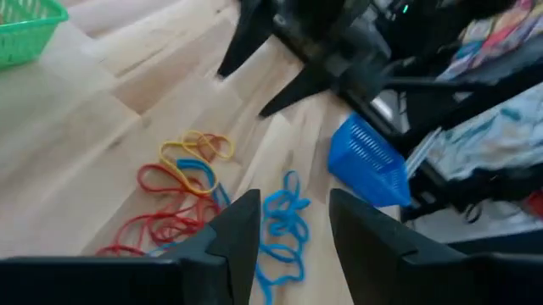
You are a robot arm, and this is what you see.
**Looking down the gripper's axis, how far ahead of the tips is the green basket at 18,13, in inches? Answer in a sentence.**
The green basket at 18,13 lies ahead of the gripper tips, along the gripper axis, by 6.5 inches.

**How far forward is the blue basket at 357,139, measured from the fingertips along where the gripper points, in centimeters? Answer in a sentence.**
The blue basket at 357,139 lies ahead of the gripper tips, along the gripper axis, by 39.9 centimeters.

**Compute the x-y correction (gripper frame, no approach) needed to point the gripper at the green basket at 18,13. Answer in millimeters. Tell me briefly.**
You'd move 230 millimeters to the left and 90 millimeters up.

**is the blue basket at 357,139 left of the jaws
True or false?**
False.

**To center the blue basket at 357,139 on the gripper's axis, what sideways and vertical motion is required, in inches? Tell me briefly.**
Go 5.8 inches to the right and 3.7 inches down.

